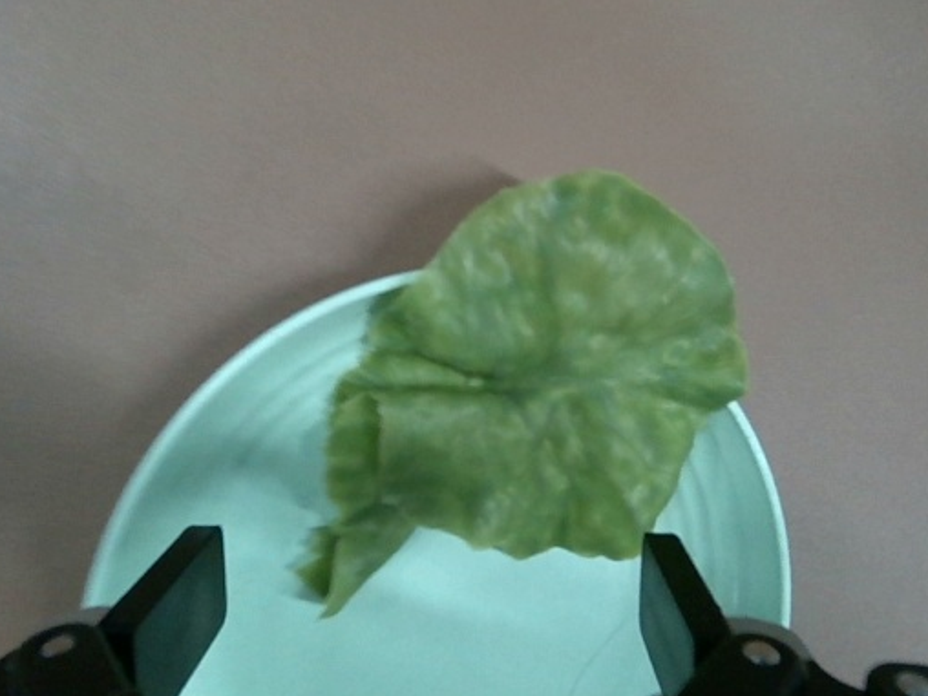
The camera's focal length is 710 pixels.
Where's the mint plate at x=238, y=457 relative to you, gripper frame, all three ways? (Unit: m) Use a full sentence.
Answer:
My fingers reach the mint plate at x=238, y=457 once I move 0.054 m to the left, 0.017 m up and 0.026 m forward.
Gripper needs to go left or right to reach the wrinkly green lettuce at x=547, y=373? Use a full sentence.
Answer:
The wrinkly green lettuce at x=547, y=373 is positioned to the gripper's right.
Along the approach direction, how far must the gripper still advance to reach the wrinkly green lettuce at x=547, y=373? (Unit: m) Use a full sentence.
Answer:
Ignoring sideways offset, the wrinkly green lettuce at x=547, y=373 is ahead of the fingertips along the tool axis by 0.037 m.
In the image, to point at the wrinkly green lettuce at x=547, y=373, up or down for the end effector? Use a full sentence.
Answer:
For the jaws to point directly at the wrinkly green lettuce at x=547, y=373, the camera frame direction is up.
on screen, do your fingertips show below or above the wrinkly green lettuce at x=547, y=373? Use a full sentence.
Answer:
The fingertips appear below the wrinkly green lettuce at x=547, y=373 in the photo.
